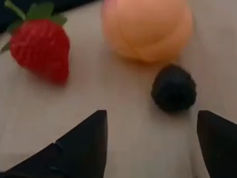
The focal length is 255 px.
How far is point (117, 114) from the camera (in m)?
0.135
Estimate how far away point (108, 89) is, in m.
0.144
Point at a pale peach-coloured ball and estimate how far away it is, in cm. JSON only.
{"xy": [146, 13], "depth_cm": 12.4}
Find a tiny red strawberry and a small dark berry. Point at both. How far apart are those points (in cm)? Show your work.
Tiny red strawberry: at (39, 49), depth ≈ 13.1 cm
Small dark berry: at (174, 89), depth ≈ 12.4 cm
Offset across the image ≈ 7.1 cm
Depth offset = 13.1 - 12.4 = 0.7 cm
Total distance = √(offset across the image² + depth offset²) = √(7.1² + 0.7²) = 7.1 cm
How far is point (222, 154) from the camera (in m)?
0.084
